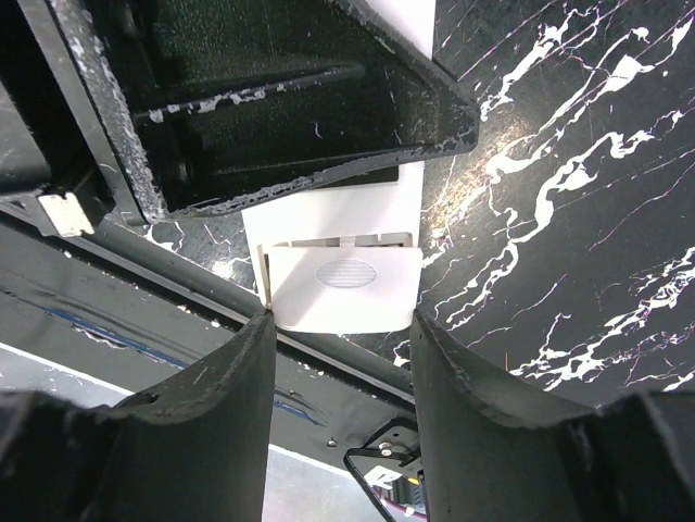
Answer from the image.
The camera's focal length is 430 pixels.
| depth at the spot at pixel <480, 420> | 6.7 cm |
| the spot at pixel <665, 289> z distance from camera | 31.8 cm |
| the spot at pixel <502, 333> distance from viewpoint | 34.4 cm |
| closest to lens, the spot at pixel <529, 284> or the spot at pixel <28, 73> | The spot at pixel <28, 73> |
| the spot at pixel <294, 269> depth (from camera) | 13.9 cm |
| distance between the spot at pixel <28, 73> and the spot at pixel <665, 289> | 38.5 cm |
| the spot at pixel <216, 296> camera depth | 32.7 cm |
